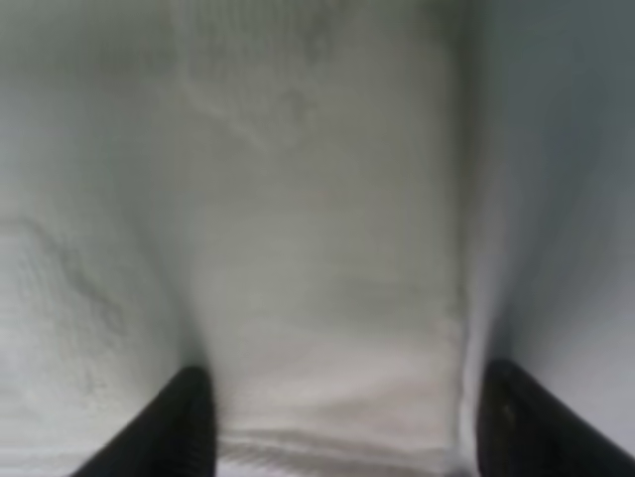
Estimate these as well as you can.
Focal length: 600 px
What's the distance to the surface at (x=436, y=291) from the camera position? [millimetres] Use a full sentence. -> The estimated depth of the surface at (x=436, y=291) from the camera is 106 mm.
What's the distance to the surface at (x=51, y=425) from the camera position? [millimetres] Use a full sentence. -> The estimated depth of the surface at (x=51, y=425) from the camera is 122 mm.
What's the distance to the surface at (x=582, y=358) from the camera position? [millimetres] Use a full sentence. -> The estimated depth of the surface at (x=582, y=358) from the camera is 107 mm.
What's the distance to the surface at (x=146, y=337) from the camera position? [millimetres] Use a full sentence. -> The estimated depth of the surface at (x=146, y=337) from the camera is 114 mm.
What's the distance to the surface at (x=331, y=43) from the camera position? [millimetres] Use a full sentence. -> The estimated depth of the surface at (x=331, y=43) from the camera is 95 mm.
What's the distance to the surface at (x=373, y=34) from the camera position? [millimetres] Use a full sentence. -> The estimated depth of the surface at (x=373, y=34) from the camera is 94 mm.
